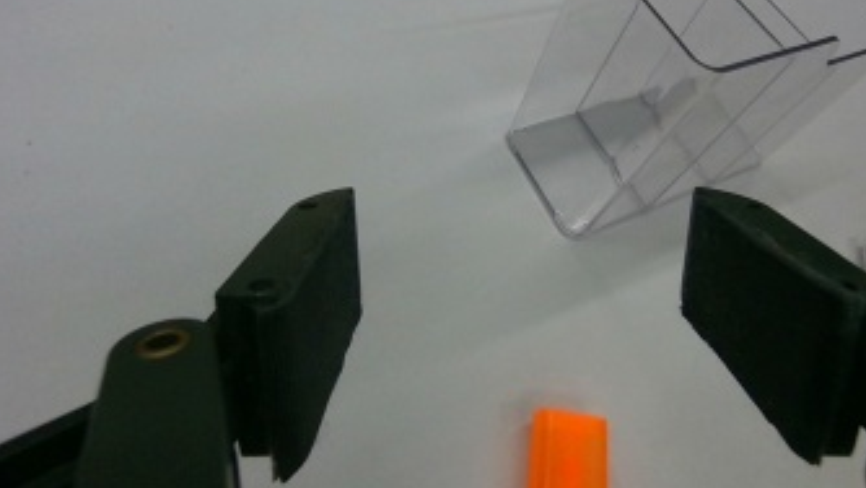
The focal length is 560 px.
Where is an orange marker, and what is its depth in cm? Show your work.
Pixel: (558, 465)
Edge pixels: (530, 454), (605, 454)
Span in the image = 605 - 530 = 75 px
True span ~ 2.4 cm
Depth = focal length * true span / span in the image = 560 * 2.4 / 75 = 17.9 cm
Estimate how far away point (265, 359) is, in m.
0.066
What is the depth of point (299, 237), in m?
0.081
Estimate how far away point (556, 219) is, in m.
0.237
